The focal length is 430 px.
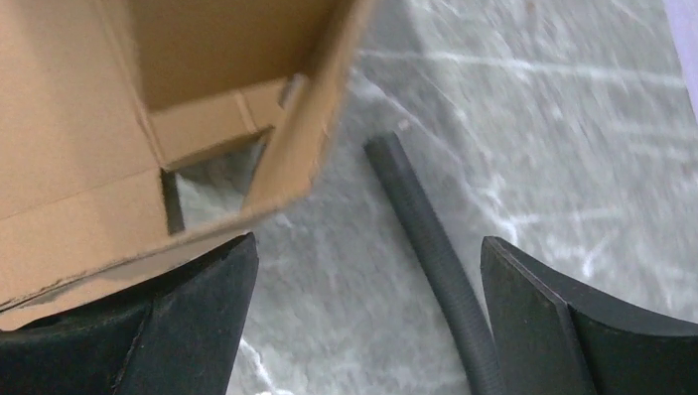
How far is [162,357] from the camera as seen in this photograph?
9.0 cm

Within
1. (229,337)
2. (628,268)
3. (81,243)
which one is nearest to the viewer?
(229,337)

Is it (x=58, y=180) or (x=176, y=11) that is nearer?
(x=176, y=11)

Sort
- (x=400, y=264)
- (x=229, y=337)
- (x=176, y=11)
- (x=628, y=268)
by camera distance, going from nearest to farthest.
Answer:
1. (x=176, y=11)
2. (x=229, y=337)
3. (x=400, y=264)
4. (x=628, y=268)

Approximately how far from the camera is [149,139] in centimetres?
25.9

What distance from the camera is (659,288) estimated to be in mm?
318

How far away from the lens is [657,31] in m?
0.338

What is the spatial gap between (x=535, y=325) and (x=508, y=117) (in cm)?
24.5

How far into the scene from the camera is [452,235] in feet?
0.964

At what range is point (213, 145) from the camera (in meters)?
0.266

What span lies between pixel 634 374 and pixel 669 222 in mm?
348

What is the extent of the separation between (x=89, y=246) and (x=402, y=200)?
0.180 metres

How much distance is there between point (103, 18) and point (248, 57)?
0.583 ft

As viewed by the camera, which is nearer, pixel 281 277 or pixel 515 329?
pixel 515 329

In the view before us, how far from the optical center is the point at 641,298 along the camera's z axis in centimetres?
31.5

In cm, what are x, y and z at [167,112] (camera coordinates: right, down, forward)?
(-10.6, -5.0, 26.3)

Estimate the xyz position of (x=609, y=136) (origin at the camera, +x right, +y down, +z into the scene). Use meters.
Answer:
(0.205, -0.048, 0.321)

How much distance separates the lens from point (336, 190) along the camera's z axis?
284mm

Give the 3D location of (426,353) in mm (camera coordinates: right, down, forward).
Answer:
(52, 104, 284)

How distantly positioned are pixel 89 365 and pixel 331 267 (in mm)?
213

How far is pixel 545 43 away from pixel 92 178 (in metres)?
0.321

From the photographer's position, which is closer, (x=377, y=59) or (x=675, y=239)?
(x=377, y=59)

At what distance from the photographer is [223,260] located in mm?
124
